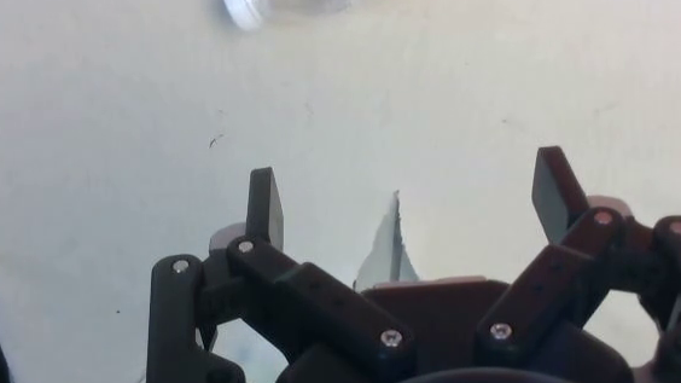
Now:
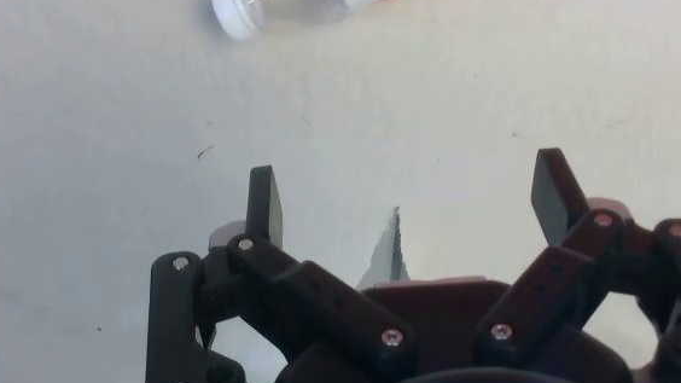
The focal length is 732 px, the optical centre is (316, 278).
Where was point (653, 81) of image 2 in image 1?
[636, 70]
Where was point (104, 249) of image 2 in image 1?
[122, 233]
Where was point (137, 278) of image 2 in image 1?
[152, 262]
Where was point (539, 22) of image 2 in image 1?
[525, 14]
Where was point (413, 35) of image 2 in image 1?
[408, 27]
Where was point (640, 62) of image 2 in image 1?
[622, 51]
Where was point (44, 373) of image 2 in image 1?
[65, 355]
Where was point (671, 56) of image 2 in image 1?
[652, 45]
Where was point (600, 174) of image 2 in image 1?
[589, 160]
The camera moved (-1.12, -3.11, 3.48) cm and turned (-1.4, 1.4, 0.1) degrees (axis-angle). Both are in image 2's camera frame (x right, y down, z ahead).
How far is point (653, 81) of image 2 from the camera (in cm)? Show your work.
In image 1: (636, 70)
Lens distortion: small
With the camera's turn undone = (636, 70) rotated by (1.4, -1.4, -0.1) degrees = (617, 52)
Parallax in x = 617 − 653 = -36 px
Pixels from centre = 617 − 316 = 301 px
Depth = (focal length × move right − pixels from centre × move ahead) ÷ parallax = (732 × (-1.12) − 301 × 3.48) ÷ (-36) = (-819.84 − 1047.48) ÷ (-36) = -1867.32 ÷ (-36) = 51.9 cm
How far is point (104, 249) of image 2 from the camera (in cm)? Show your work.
In image 1: (122, 233)
Lens distortion: small
With the camera's turn undone = (122, 233) rotated by (1.4, -1.4, -0.1) degrees = (102, 215)
Parallax in y = 215 − 249 = -34 px
Pixels from centre = 215 − 278 = -63 px
Depth = (focal length × move down − pixels from centre × move ahead) ÷ parallax = (732 × (-3.11) − (-63) × 3.48) ÷ (-34) = (-2276.52 − (-219.24)) ÷ (-34) = -2057.28 ÷ (-34) = 60.5 cm
